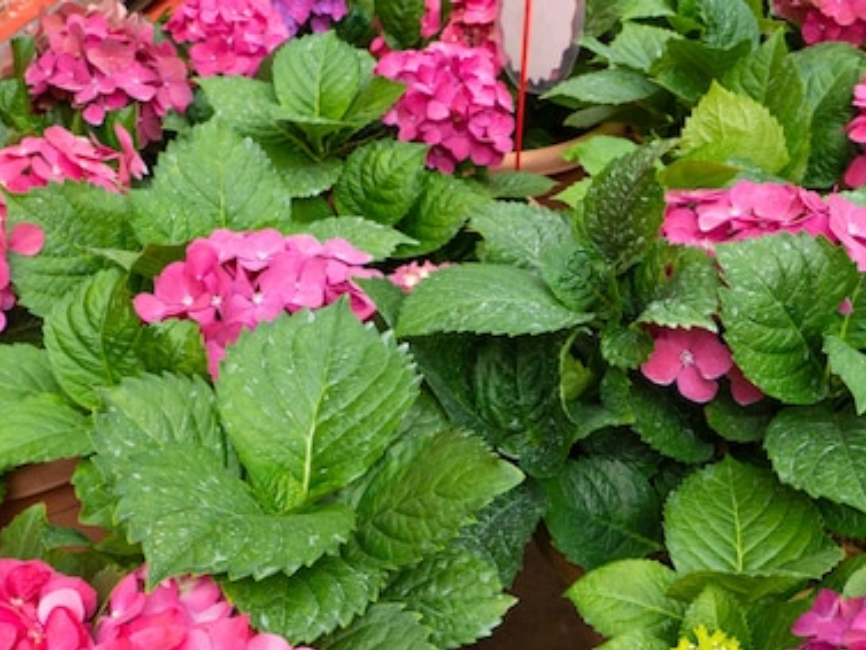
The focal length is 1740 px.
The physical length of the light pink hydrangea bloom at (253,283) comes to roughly 13.5 cm.
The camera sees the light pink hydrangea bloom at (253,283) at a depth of 96.9 cm.
